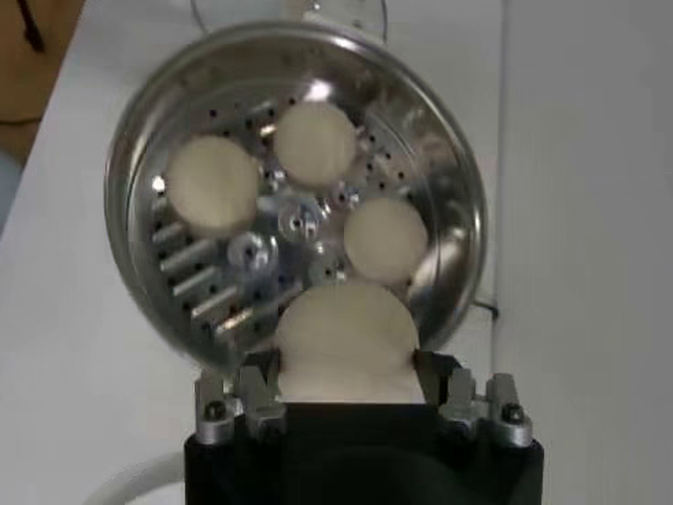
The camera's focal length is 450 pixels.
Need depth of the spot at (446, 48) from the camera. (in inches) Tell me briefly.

27.2in from the camera.

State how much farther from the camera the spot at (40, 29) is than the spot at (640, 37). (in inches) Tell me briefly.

Depth difference is 30.0in.

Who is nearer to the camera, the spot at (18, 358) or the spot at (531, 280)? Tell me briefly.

That would be the spot at (18, 358).

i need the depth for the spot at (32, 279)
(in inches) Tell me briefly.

Close to 18.2in.

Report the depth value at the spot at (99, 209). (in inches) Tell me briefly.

Maybe 19.5in.

